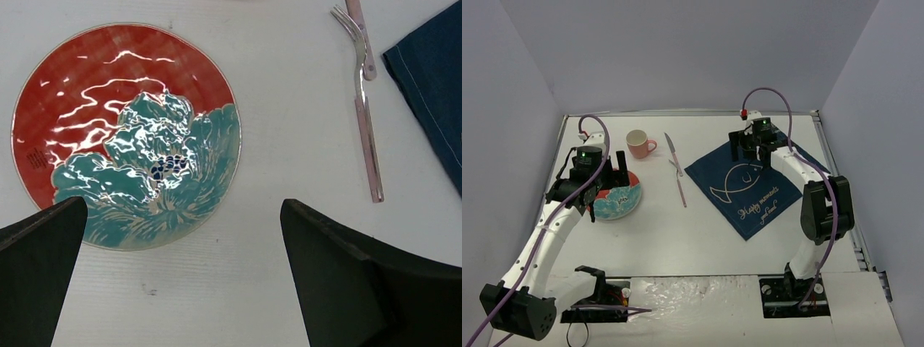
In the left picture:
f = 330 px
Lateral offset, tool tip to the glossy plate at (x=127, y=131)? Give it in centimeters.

Should be 6.2 cm left.

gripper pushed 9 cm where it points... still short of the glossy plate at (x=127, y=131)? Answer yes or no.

yes

